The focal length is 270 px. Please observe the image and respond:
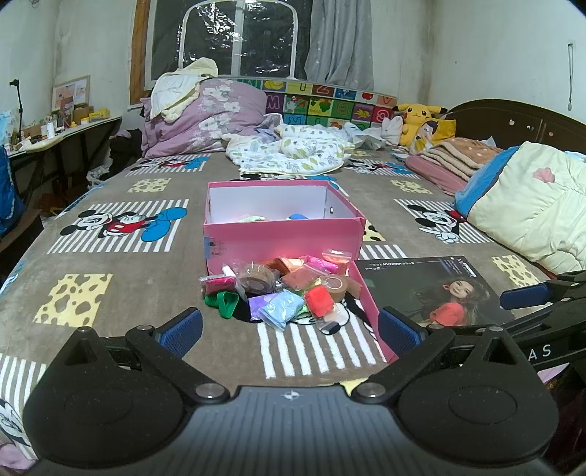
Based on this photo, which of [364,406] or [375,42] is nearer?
[364,406]

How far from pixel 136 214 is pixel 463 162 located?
1296mm

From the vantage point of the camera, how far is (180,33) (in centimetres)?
136.8

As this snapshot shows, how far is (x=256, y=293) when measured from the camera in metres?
0.43

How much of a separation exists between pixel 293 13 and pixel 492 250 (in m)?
1.89

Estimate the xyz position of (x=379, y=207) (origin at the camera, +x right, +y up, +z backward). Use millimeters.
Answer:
(270, 110, -805)

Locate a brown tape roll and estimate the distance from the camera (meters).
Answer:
[335,286], 0.434 meters

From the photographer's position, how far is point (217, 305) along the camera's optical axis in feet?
1.30

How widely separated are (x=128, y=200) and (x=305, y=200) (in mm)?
547

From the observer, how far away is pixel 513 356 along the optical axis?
0.06 metres

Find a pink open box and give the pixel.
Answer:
[282, 234]

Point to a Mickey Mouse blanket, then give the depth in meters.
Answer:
[110, 264], 0.459 meters

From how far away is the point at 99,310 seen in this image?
1.153 ft

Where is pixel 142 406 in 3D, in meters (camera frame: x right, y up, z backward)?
(-0.034, -0.037, -0.048)

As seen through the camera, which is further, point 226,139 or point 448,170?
point 226,139

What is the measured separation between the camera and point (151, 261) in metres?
0.48

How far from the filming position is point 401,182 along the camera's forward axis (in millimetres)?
1067

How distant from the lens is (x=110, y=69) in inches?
53.74

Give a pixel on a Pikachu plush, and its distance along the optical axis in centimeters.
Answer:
(418, 117), 170.9 centimeters

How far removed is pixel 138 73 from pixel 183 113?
0.80 m

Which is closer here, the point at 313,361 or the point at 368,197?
the point at 313,361

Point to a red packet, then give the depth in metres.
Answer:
(319,300), 0.398 metres
